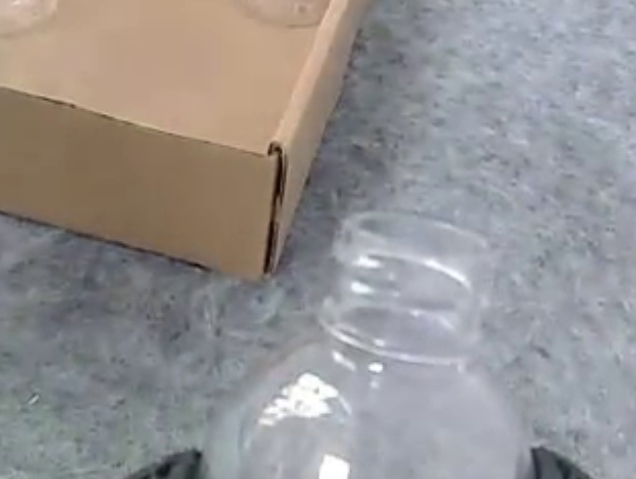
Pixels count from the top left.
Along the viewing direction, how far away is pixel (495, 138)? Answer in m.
Approximately 0.303 m

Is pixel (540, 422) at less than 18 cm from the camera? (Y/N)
N

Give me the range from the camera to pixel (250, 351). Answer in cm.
Approximately 24.7 cm

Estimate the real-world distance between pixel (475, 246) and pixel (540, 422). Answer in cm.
Approximately 5.8 cm

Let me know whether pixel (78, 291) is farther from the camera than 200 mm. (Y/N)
Y

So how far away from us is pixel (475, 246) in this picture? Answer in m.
Approximately 0.274 m

